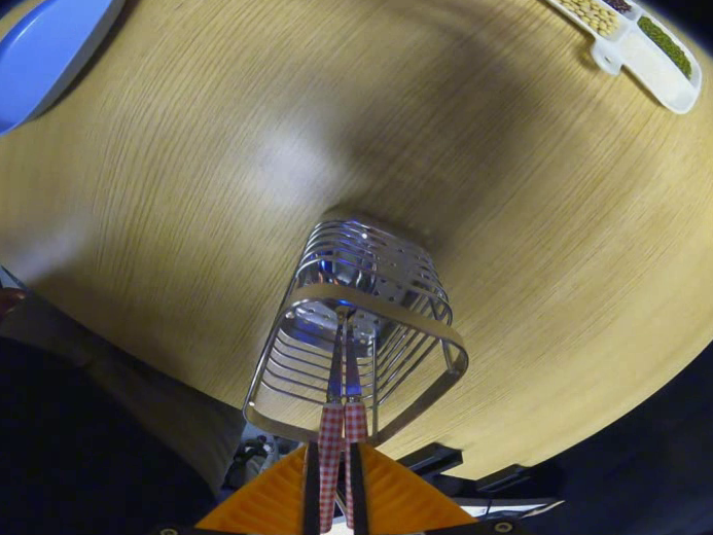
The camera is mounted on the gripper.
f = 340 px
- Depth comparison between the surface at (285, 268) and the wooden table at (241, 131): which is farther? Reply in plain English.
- Between the surface at (285, 268) and the wooden table at (241, 131), the one lying at greater depth is the surface at (285, 268).
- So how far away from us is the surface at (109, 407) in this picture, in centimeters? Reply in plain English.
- Along the camera's viewing axis, the surface at (109, 407) is 23.4 cm out.
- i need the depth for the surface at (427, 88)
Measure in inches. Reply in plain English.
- The camera is separated from the surface at (427, 88) by 5.9 in.
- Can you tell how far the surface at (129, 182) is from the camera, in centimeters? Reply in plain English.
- The distance from the camera to the surface at (129, 182) is 18.1 cm.
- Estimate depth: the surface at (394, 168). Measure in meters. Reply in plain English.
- The camera is separated from the surface at (394, 168) by 0.173 m.
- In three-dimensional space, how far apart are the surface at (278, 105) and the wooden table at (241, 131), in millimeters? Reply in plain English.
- The surface at (278, 105) and the wooden table at (241, 131) sit about 26 mm from each other.
